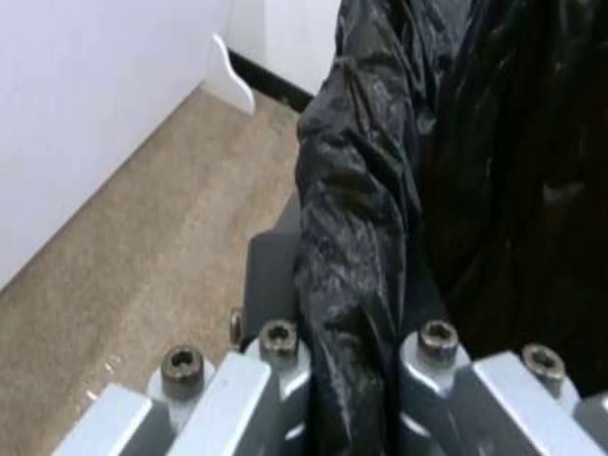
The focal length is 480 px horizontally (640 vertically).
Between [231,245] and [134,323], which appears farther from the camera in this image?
[231,245]

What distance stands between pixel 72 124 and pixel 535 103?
2.036ft

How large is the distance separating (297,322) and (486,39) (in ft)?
0.348

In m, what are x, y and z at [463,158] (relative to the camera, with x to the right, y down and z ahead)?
(0.057, -0.019, 0.177)

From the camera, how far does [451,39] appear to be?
142mm

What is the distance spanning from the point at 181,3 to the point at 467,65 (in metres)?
0.814

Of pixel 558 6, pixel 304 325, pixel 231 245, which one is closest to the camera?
pixel 304 325

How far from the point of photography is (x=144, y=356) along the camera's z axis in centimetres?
65.1

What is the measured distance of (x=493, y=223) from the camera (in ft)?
0.661

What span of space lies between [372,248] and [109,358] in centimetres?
60.6

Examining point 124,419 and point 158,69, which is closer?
point 124,419

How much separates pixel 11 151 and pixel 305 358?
565mm

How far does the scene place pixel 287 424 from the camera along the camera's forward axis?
92 millimetres

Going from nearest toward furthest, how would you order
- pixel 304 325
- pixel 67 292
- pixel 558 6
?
pixel 304 325 < pixel 558 6 < pixel 67 292

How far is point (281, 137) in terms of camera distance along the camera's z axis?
1138mm

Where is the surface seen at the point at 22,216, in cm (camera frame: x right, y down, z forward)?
(-36.1, -1.1, 60.5)

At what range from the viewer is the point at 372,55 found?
0.122 metres

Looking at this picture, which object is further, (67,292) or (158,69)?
(158,69)

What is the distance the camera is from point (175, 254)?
2.591 feet

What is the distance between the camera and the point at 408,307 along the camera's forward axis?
0.341ft

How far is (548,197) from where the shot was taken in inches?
7.81

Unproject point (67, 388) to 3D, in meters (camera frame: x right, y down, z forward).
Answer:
(-0.292, 0.149, 0.586)

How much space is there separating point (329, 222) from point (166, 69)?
34.36 inches
